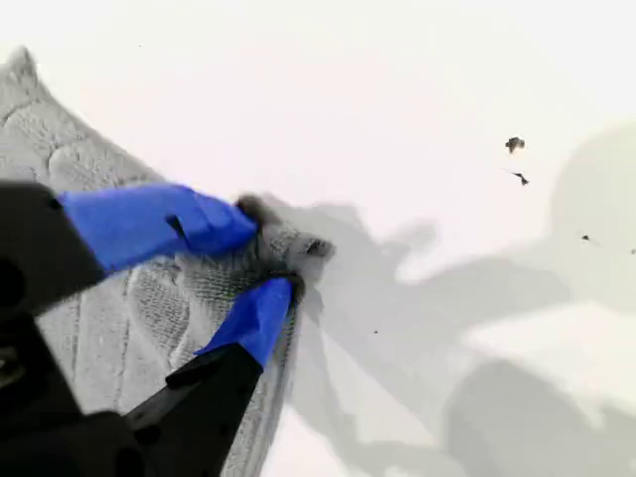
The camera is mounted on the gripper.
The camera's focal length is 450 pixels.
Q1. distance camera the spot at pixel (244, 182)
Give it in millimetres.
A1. Approx. 143 millimetres

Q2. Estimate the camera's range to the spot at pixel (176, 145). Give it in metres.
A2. Approx. 0.151 metres

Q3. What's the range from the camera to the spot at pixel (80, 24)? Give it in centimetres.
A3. Approx. 15.9 centimetres

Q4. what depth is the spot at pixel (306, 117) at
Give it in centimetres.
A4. Approx. 13.0 centimetres

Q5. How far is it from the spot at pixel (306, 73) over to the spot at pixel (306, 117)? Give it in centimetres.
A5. Approx. 1.2 centimetres

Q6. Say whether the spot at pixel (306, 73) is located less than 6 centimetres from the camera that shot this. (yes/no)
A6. No

